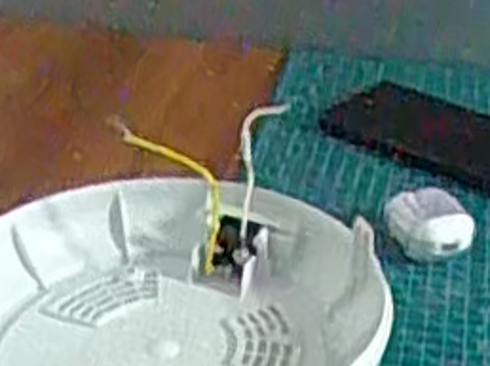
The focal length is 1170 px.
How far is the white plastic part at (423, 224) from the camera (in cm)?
62.4
